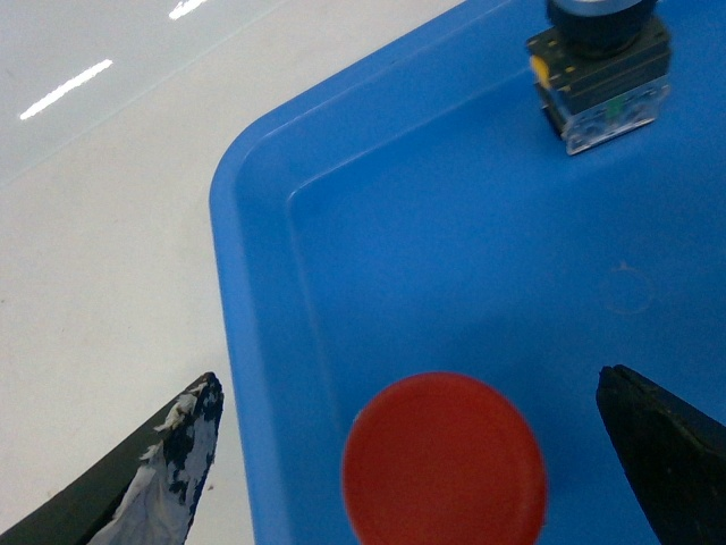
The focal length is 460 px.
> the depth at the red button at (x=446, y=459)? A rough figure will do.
The camera is 8 cm from the red button at (x=446, y=459).
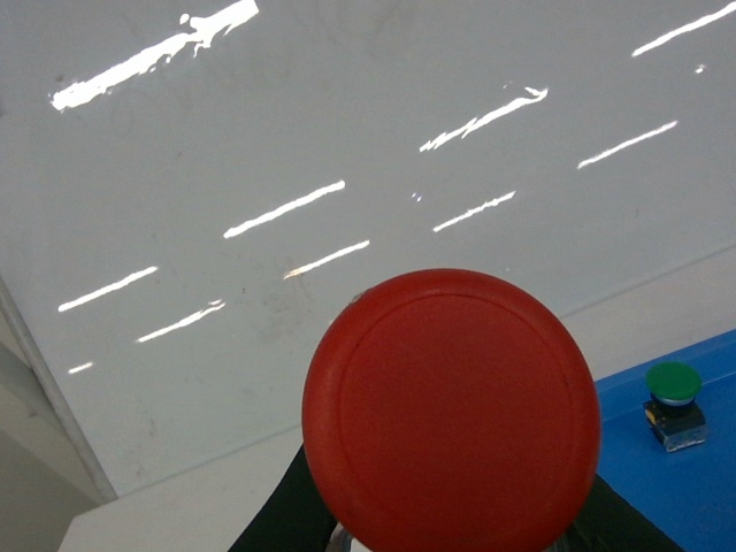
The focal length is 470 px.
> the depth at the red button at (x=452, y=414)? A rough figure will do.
The camera is 6 cm from the red button at (x=452, y=414).
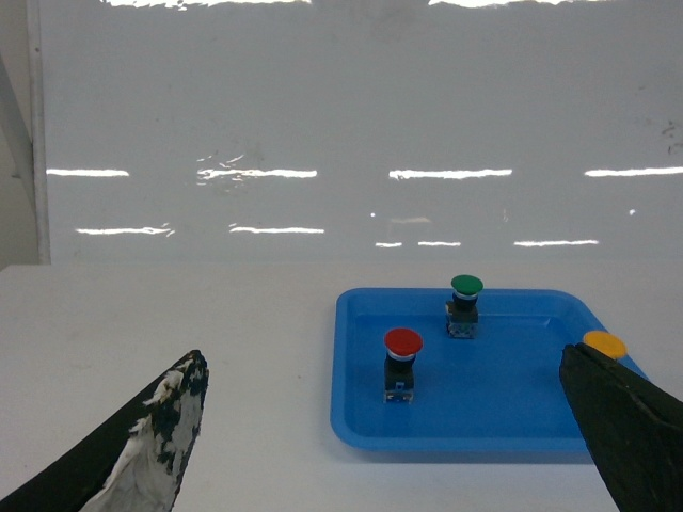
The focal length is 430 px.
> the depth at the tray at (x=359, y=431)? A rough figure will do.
The camera is 41 cm from the tray at (x=359, y=431).
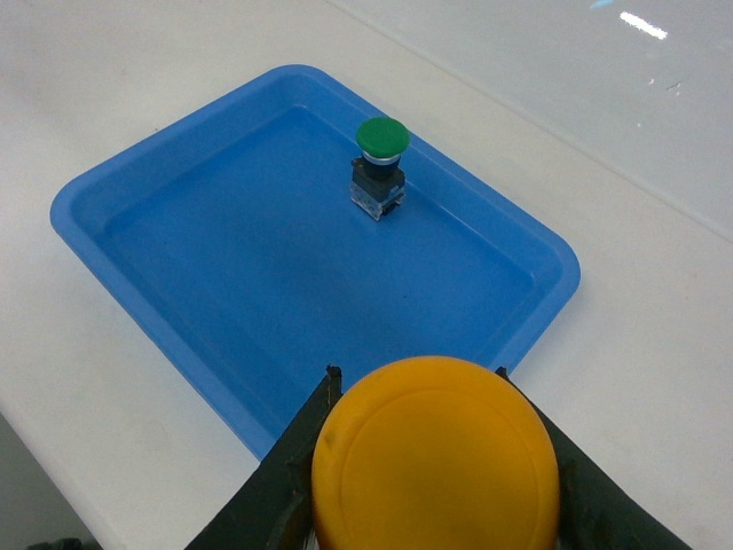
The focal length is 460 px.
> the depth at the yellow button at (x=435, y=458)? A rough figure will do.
The camera is 7 cm from the yellow button at (x=435, y=458).
